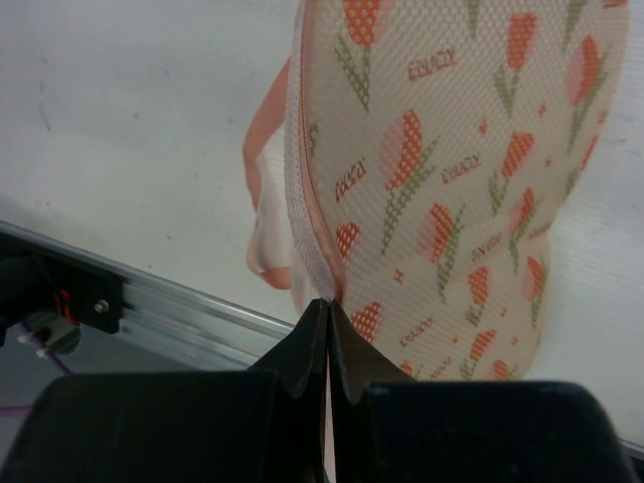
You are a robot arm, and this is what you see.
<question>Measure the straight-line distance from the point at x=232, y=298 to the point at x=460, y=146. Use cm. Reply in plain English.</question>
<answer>Approximately 25.4 cm.</answer>
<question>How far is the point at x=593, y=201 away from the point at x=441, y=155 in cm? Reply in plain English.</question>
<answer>I'd say 14.4 cm.</answer>
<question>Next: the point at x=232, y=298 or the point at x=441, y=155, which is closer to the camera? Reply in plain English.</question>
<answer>The point at x=441, y=155 is nearer the lens.</answer>
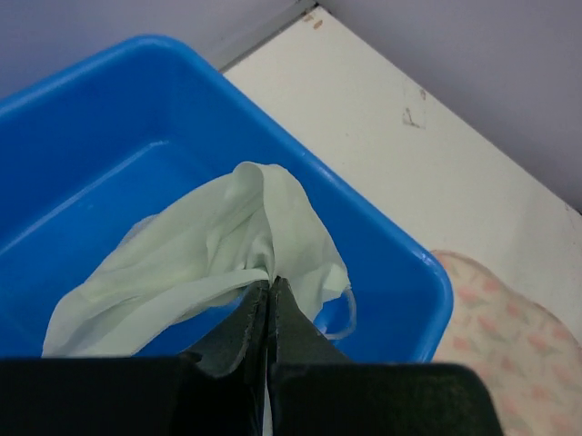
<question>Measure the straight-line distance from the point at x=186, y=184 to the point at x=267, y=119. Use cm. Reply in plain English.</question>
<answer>Approximately 14.1 cm.</answer>
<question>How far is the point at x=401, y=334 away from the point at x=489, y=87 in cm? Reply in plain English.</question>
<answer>I'd say 51.2 cm.</answer>
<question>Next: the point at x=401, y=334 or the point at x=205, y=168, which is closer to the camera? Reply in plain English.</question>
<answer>The point at x=401, y=334 is nearer the lens.</answer>
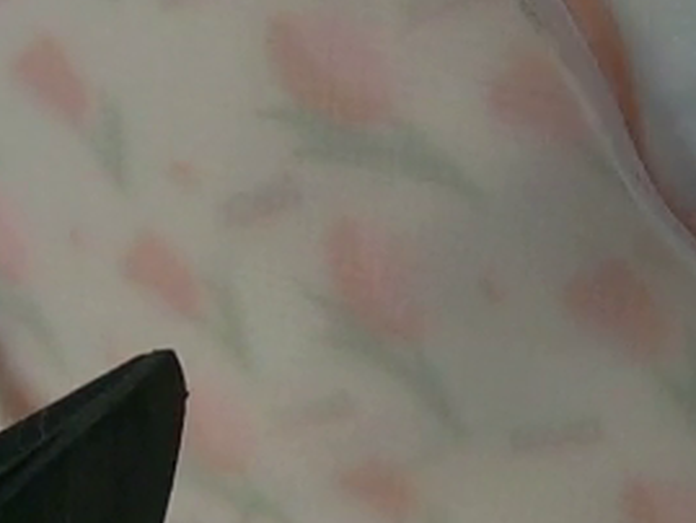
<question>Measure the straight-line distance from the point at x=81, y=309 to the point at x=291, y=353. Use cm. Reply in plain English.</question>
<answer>Approximately 5.8 cm.</answer>
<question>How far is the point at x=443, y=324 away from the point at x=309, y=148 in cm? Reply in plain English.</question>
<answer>I'd say 4.6 cm.</answer>
